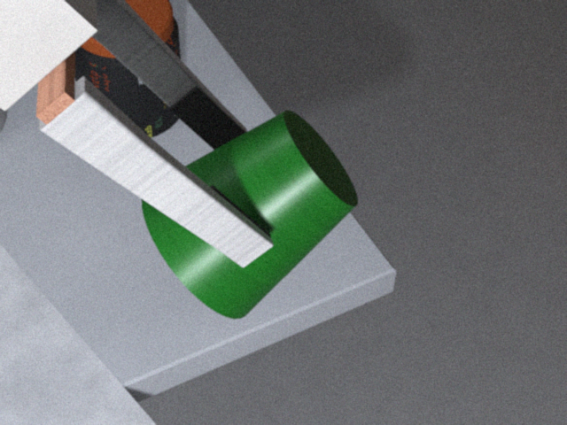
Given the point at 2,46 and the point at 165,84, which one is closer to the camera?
the point at 2,46

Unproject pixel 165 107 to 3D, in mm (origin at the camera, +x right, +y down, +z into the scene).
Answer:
(-97, -86, 842)

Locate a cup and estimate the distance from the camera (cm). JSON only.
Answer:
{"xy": [270, 193], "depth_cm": 46.4}

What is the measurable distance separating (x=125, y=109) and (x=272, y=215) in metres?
0.388

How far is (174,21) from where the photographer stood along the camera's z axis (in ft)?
2.719

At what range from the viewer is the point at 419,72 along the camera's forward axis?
7.654 feet

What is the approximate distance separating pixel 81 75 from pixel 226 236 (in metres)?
0.414

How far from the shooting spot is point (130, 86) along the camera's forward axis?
807 mm

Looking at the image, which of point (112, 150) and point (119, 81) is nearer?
point (112, 150)

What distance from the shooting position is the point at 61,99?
37.6 cm

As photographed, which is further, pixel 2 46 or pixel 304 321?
pixel 304 321

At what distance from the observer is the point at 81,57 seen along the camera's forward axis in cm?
80.0

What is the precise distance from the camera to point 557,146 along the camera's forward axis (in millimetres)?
2182

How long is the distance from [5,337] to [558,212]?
1.528 meters

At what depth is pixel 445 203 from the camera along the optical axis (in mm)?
2067

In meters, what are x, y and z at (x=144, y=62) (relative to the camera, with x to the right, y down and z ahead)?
(-0.067, -0.072, 0.495)

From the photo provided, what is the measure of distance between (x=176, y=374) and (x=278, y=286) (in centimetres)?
10.0

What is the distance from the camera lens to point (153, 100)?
827 millimetres
